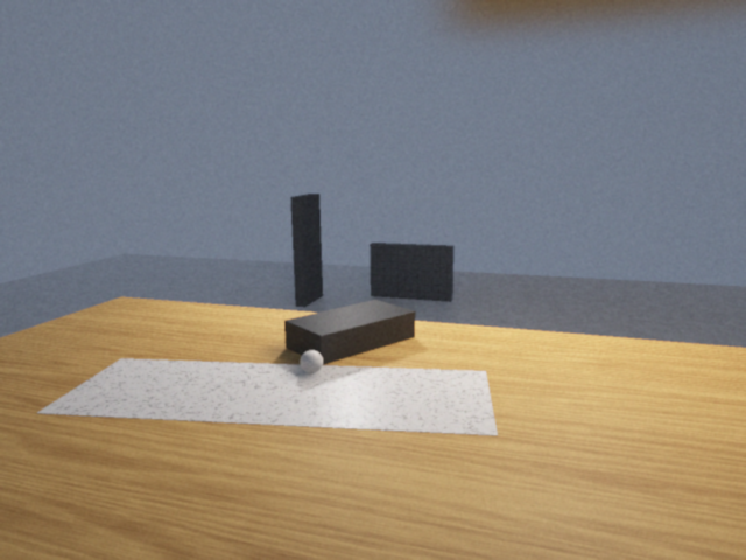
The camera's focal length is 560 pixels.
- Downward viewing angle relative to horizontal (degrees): 13°
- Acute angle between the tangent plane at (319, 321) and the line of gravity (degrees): 90°
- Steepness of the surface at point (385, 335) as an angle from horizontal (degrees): 90°
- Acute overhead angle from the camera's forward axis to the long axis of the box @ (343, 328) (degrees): 50°
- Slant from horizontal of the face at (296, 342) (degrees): 90°
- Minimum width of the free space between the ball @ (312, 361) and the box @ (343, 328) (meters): 0.016 metres
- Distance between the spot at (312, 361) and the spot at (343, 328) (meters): 0.107 metres
